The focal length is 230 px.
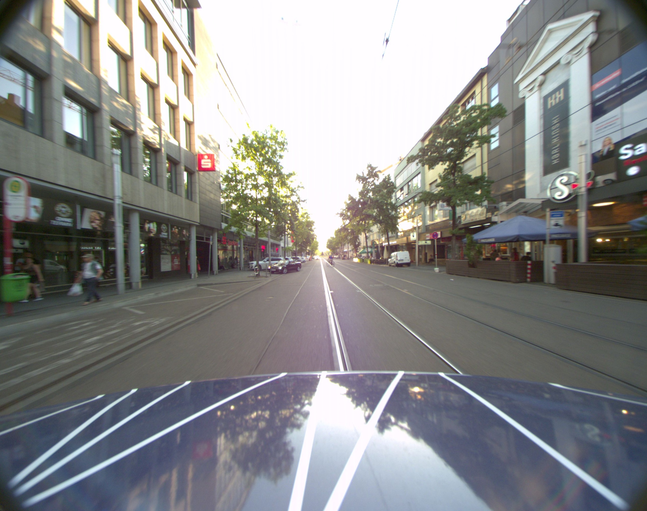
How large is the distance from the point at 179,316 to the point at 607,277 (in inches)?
525

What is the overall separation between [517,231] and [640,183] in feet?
12.4

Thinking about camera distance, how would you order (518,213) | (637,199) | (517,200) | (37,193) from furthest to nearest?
(517,200) > (518,213) > (637,199) > (37,193)

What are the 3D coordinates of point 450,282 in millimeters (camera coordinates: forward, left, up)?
(12395, -6876, -1354)

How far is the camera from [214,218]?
60.7 ft

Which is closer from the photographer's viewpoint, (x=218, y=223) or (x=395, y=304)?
(x=395, y=304)

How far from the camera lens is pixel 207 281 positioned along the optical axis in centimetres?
1555

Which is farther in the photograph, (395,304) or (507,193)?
(507,193)

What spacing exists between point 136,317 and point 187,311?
130 cm

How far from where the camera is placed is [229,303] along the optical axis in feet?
29.5

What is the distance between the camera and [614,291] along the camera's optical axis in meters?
6.94

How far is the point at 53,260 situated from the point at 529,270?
21302 millimetres

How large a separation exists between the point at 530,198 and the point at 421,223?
53.2 ft

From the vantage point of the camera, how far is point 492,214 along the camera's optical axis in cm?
1739

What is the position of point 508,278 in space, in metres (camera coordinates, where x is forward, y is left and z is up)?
(11.16, -9.01, -0.99)

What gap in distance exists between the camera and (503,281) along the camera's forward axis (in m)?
11.1

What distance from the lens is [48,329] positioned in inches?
219

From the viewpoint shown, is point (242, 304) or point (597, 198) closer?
point (242, 304)

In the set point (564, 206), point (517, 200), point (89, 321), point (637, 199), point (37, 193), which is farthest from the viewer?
point (517, 200)

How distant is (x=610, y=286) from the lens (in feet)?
23.3

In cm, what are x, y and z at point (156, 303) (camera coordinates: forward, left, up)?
(874, 647, -173)

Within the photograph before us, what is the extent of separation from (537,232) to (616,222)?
318 cm

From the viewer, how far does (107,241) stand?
42.5 ft
